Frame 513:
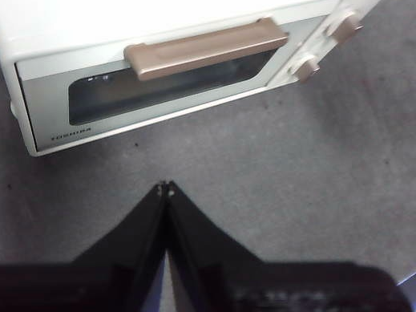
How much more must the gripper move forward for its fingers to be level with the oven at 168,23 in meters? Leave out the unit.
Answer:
0.167
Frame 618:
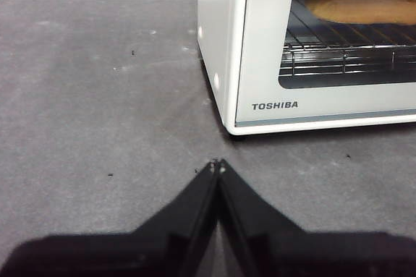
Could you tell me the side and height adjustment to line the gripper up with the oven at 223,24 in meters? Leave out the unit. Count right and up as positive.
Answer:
[0.004, 0.037]
